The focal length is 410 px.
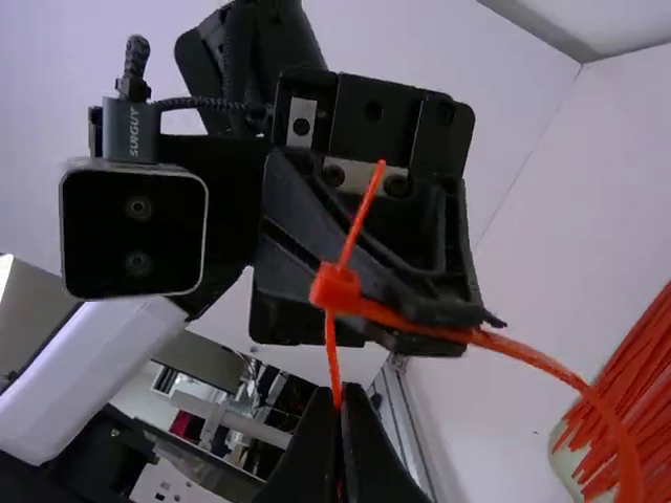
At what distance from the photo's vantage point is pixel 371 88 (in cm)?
13.9

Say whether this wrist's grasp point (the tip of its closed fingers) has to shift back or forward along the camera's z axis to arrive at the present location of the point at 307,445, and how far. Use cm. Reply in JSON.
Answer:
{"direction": "back", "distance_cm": 3.0}

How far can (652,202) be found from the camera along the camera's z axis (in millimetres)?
450

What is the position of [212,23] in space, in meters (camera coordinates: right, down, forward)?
(-0.060, -0.112, 0.196)

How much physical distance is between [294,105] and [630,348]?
1.358 ft

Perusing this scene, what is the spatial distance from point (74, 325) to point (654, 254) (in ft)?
1.71

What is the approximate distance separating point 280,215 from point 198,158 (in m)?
0.05

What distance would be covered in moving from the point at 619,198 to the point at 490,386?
295 mm

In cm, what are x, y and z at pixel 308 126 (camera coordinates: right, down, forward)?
(-1.0, -4.6, 14.4)

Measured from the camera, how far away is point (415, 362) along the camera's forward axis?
0.82 metres

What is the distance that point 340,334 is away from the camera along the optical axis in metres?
0.17

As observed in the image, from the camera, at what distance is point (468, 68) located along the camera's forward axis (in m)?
0.70

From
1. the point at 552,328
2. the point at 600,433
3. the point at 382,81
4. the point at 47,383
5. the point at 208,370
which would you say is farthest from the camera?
the point at 208,370

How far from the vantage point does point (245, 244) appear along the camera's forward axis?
0.16 meters

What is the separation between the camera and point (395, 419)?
2.307 feet

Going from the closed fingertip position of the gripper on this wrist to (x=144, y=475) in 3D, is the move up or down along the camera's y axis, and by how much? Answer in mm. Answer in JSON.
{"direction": "down", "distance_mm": 150}

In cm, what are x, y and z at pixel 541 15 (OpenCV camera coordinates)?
(34.1, -40.2, 67.7)

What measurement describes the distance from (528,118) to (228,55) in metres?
0.68

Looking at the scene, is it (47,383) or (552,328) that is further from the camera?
(552,328)

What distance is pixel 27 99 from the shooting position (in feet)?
2.23

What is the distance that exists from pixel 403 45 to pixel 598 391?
582mm

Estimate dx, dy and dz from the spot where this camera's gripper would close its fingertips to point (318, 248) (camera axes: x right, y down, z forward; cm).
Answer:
(-0.5, -3.7, 0.8)

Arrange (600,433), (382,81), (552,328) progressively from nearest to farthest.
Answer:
(382,81) < (600,433) < (552,328)

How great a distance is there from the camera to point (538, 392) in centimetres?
48.4

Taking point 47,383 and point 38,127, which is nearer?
point 47,383

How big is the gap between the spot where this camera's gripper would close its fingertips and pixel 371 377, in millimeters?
802

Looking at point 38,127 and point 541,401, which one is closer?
point 541,401
